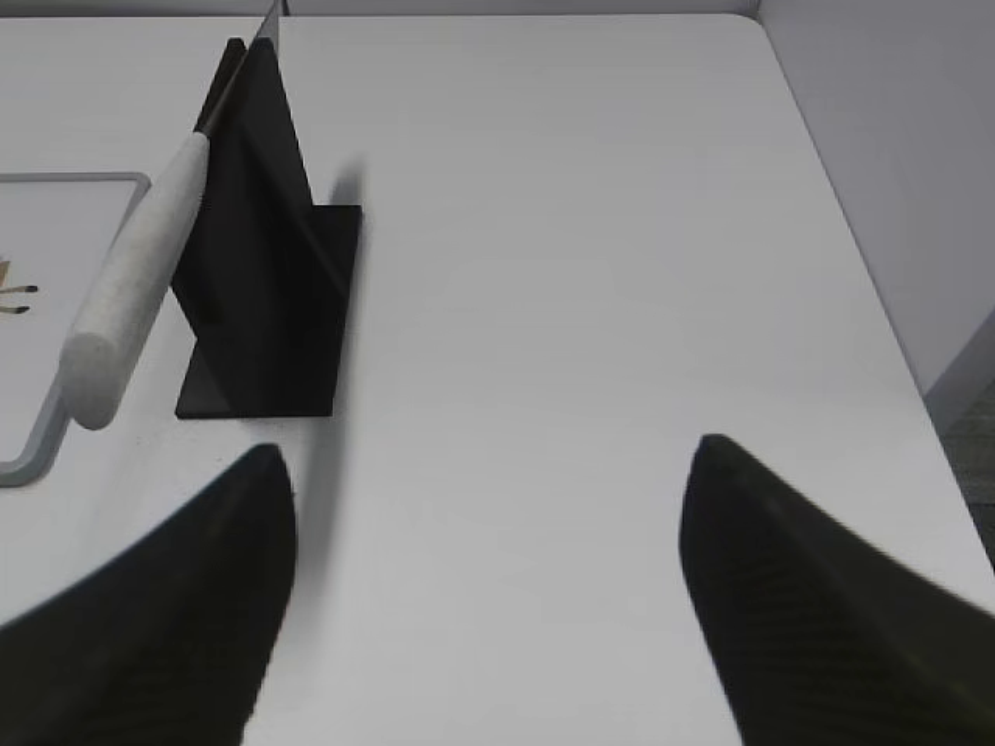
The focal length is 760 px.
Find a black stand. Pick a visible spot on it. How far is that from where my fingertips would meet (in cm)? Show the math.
Where the fingertips would meet: pixel (493, 504), depth ≈ 12.1 cm
Black stand: pixel (265, 272), depth ≈ 37.2 cm
Forward = object depth - fingertip depth = 37.2 - 12.1 = 25.1 cm
Right of the fingertips ≈ -11.3 cm
Down from the fingertips ≈ -6.0 cm
Straight-line distance = √(forward² + right² + down²) = √(25.1² + (-11.3)² + (-6.0)²) = 28.2 cm
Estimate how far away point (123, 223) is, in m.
0.47
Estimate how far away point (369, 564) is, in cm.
34.2
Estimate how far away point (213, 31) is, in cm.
60.8
